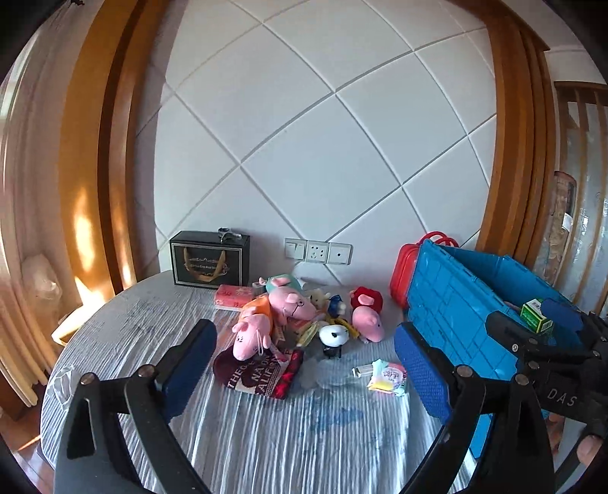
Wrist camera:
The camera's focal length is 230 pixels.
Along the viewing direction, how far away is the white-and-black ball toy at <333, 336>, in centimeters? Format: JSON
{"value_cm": 53.3}

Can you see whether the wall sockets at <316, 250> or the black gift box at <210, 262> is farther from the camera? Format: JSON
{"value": "wall sockets"}

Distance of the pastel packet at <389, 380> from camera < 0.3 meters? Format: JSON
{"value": false}

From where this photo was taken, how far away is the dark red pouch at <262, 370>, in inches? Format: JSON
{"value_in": 18.6}

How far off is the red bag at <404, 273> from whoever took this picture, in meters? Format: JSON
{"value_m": 0.756}

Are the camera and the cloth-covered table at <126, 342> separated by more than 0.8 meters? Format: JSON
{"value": false}

